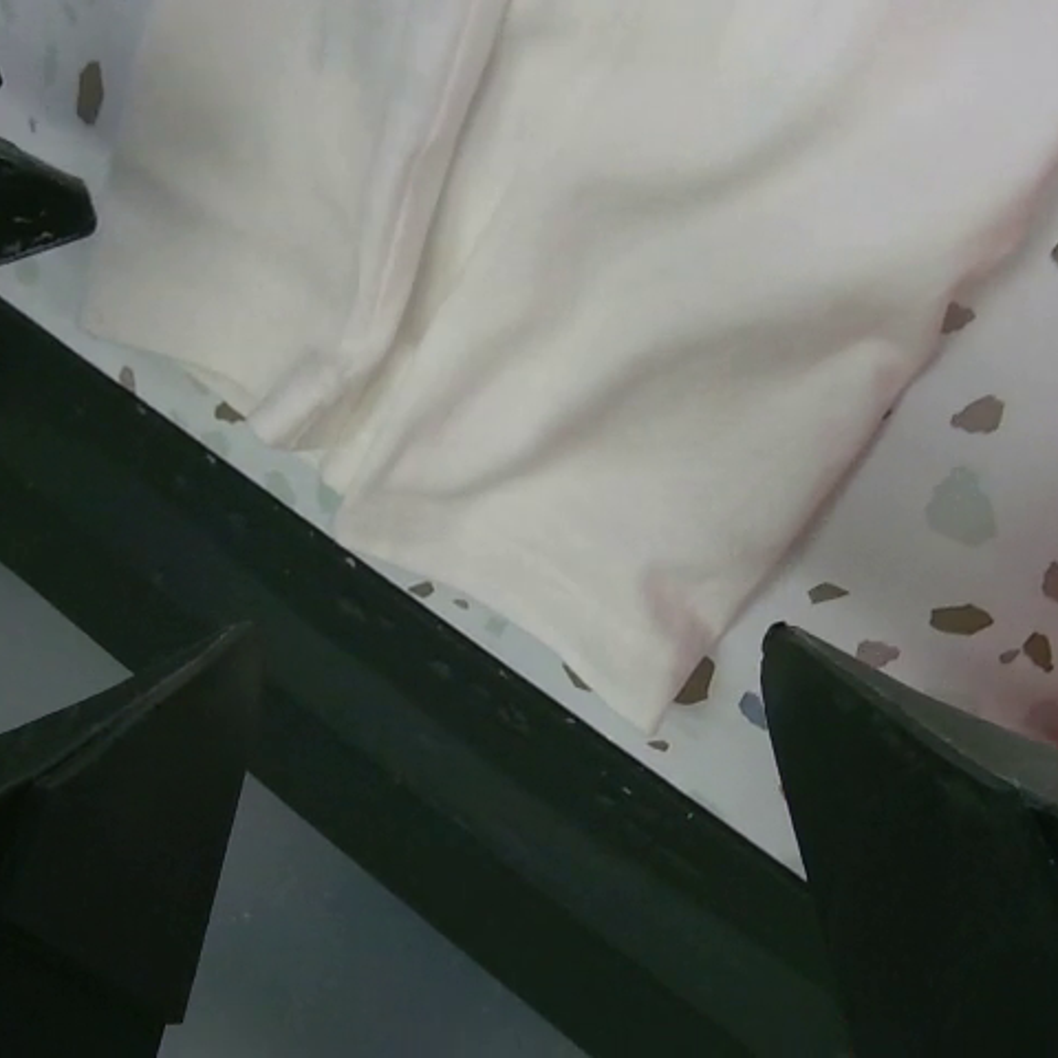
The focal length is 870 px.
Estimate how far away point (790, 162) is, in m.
0.202
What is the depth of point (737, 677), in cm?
24.6
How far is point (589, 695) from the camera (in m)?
0.271
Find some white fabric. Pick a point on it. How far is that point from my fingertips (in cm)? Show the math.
Where the fingertips would meet: pixel (509, 647), depth ≈ 14.9 cm
White fabric: pixel (717, 210), depth ≈ 21.2 cm
Forward = object depth − fingertip depth = 21.2 − 14.9 = 6.3 cm
Right of the fingertips ≈ 5.0 cm
Down from the fingertips ≈ -9.9 cm
Total distance = √(forward² + right² + down²) = √(6.3² + 5.0² + (-9.9)²) = 12.8 cm
